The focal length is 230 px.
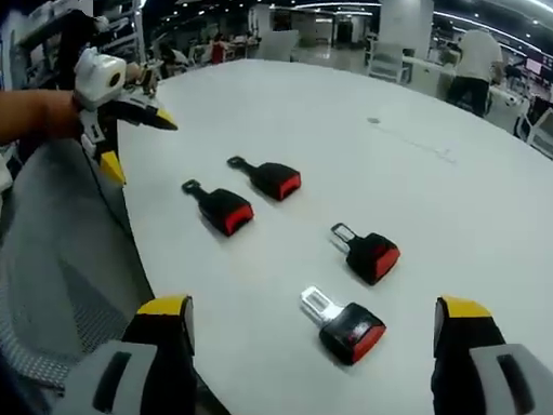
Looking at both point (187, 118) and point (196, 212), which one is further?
point (187, 118)

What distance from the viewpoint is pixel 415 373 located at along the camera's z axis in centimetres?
15.4

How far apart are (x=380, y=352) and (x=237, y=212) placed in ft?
0.776

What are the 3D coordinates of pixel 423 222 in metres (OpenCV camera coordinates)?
(0.225, 0.023, 0.302)

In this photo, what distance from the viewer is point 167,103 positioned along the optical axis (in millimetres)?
900

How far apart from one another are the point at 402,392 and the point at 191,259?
290 mm

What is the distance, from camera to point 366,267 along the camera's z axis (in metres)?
0.235

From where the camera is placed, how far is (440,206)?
32.5cm

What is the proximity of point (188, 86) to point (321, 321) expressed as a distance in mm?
1311

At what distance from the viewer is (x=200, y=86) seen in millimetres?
1054

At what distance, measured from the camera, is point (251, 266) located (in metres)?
0.272

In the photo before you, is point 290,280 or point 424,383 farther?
point 290,280

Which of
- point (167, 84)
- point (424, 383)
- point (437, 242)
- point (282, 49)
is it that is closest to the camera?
point (424, 383)

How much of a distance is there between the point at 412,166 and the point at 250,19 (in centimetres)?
539.0

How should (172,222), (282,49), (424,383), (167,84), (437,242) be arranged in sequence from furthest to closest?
(282,49) > (167,84) > (172,222) > (437,242) > (424,383)

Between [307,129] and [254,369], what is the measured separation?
520mm

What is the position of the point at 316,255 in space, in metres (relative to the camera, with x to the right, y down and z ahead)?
(0.049, 0.060, 0.278)

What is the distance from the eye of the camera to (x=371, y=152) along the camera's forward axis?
0.461m

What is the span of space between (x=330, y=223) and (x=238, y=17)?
5553 mm

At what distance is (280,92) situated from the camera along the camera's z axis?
822 millimetres

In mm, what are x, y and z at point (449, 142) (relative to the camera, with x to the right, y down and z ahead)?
(500, -195, 514)

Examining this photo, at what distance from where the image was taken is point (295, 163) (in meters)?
0.431

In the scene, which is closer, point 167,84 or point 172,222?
point 172,222
